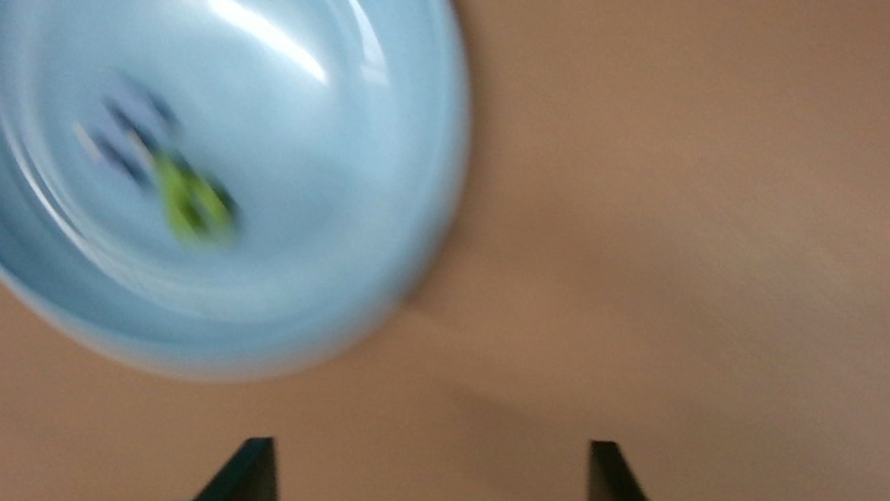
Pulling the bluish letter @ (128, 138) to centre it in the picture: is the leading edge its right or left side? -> right
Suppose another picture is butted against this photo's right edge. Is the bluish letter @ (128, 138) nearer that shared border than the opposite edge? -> no
